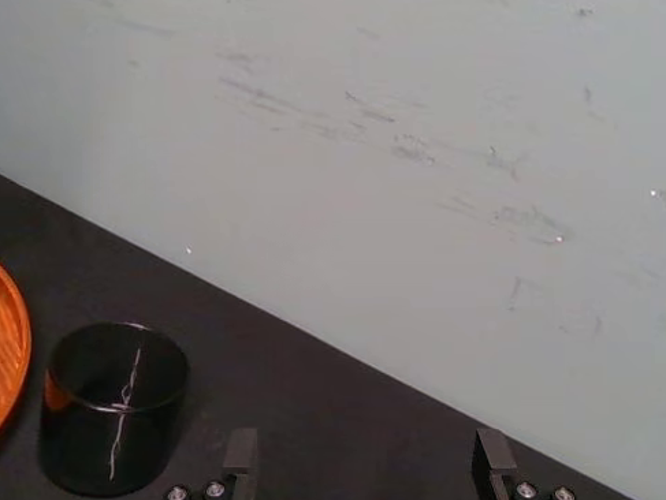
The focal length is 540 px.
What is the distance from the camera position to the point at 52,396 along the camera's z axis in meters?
0.24

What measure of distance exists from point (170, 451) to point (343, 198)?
21.2 cm

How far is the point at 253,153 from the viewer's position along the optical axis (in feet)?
1.38

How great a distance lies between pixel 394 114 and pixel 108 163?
0.834 feet

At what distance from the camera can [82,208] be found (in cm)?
49.6

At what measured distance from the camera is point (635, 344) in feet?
1.19

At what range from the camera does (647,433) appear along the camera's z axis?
377 millimetres

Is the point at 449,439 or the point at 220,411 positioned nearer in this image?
the point at 220,411

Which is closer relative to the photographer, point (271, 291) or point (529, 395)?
point (529, 395)

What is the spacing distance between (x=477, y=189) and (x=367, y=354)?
0.523ft

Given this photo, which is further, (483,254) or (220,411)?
(483,254)

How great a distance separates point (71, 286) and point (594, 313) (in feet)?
1.22

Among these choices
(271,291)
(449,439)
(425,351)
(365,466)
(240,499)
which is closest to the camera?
(240,499)

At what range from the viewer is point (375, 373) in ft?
1.38

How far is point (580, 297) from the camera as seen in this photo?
1.206 ft

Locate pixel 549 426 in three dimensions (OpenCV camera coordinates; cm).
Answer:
(16.6, 13.6, 40.0)

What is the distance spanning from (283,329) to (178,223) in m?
0.13

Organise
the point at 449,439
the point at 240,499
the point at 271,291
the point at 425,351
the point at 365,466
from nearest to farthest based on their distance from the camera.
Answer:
the point at 240,499 < the point at 365,466 < the point at 449,439 < the point at 425,351 < the point at 271,291

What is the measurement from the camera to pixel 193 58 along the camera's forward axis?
418 mm

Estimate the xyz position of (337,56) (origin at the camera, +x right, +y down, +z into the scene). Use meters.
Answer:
(0.003, -0.133, 0.380)

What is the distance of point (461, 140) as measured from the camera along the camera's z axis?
0.37 metres

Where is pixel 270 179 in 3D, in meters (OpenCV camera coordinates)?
(-0.048, -0.054, 0.423)

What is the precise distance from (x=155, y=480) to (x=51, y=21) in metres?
0.38
